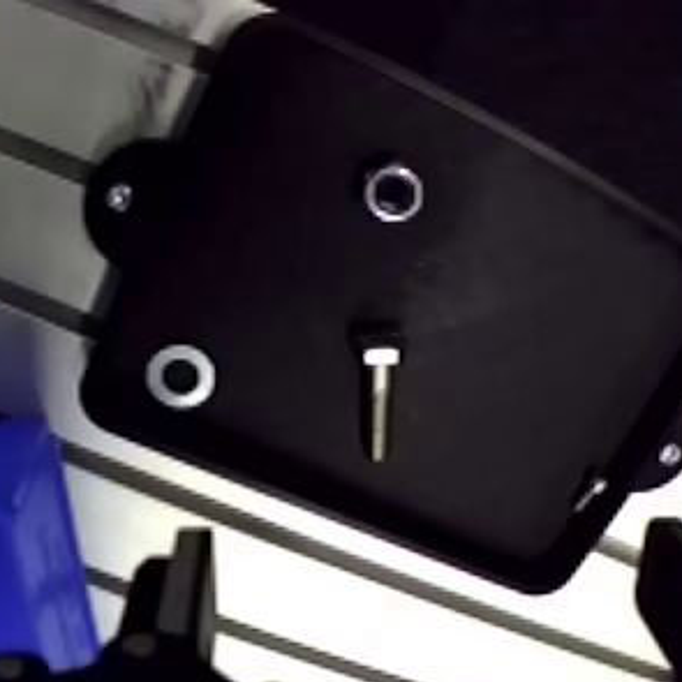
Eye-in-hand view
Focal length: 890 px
> How much jaw opening does the washer at column 181, row 398 require (cm)? Just the number.
2.3
> From the camera, how far is the black tray (cm)? Just the number.
29.7
> At what distance from the camera does the washer at column 181, row 398 appear (cm)? Just the number.
30.8
